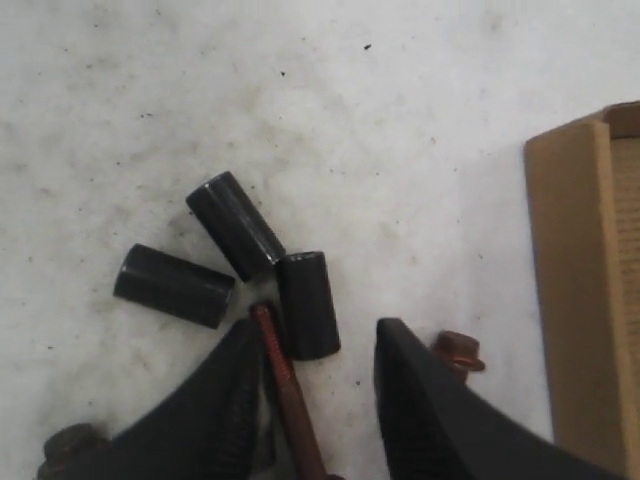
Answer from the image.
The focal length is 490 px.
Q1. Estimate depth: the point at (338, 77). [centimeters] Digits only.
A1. 17.9

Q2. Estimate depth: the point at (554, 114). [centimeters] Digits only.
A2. 19.7

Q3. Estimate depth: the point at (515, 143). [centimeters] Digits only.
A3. 19.3

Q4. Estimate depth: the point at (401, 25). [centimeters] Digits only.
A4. 18.4

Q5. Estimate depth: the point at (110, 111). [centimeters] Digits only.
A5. 16.2

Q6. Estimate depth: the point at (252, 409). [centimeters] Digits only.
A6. 10.1

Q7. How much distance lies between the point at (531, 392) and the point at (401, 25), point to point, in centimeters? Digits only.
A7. 14.9

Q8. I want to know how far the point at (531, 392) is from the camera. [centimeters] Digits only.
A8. 19.2

